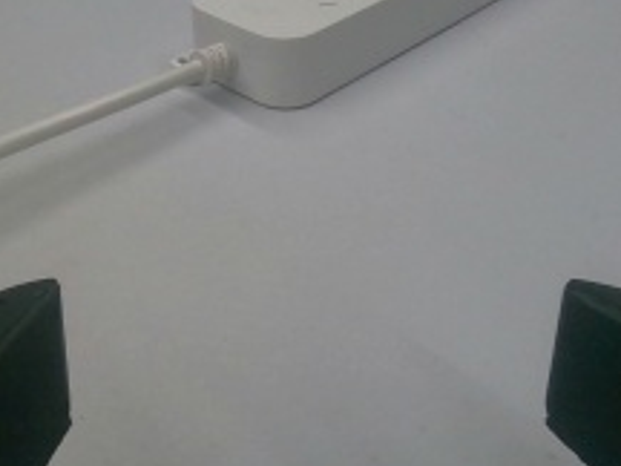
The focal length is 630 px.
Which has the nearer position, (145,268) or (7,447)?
(7,447)

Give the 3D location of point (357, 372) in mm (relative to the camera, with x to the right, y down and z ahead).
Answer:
(12, 37, 168)

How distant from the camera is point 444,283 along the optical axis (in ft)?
0.639

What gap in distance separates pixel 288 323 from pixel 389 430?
0.138ft

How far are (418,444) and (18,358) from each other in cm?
10.7

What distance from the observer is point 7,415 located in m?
0.070

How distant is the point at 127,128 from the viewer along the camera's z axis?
0.832ft

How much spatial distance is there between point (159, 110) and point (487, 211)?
0.138 m

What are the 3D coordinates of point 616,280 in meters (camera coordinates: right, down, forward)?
(0.091, 0.015, 0.199)

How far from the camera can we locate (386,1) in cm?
27.5

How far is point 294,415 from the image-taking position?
0.156 meters

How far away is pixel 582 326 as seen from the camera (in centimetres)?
9.3

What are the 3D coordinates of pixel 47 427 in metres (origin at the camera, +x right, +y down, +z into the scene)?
(-0.036, 0.026, 0.080)

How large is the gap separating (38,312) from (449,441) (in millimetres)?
110

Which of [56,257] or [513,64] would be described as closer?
[56,257]

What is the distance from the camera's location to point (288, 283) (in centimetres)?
19.2

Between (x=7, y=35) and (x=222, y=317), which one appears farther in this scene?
(x=7, y=35)

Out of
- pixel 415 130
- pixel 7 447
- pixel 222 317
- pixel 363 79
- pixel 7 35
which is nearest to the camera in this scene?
pixel 7 447

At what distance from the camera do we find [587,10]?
34.4 centimetres

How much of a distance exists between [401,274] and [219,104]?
118 millimetres

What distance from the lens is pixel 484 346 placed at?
0.177m

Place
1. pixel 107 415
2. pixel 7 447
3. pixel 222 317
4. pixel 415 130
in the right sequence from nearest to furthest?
pixel 7 447, pixel 107 415, pixel 222 317, pixel 415 130

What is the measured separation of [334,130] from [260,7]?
0.203 ft
